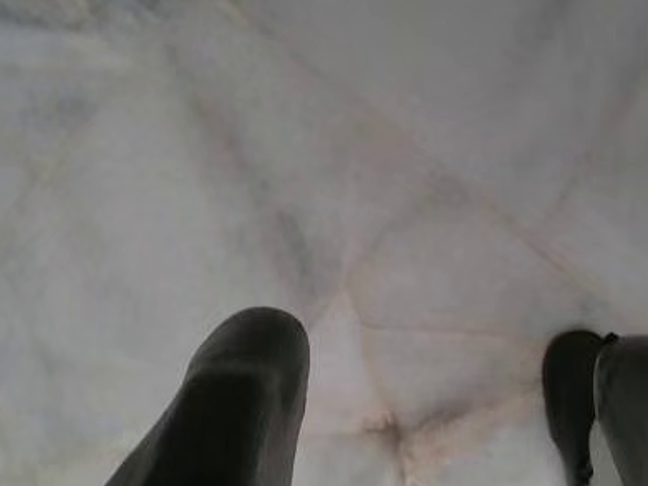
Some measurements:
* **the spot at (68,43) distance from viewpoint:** 29 in.
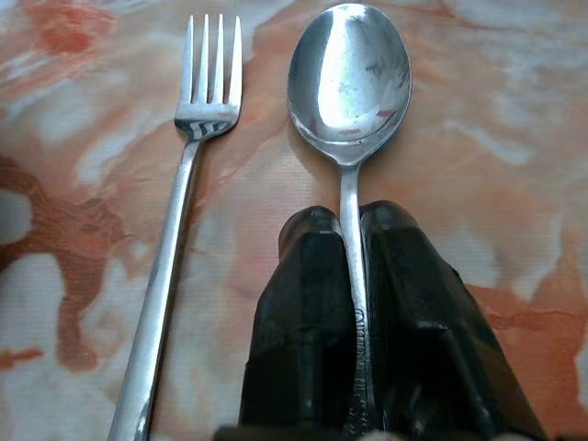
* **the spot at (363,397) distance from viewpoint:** 3 in.
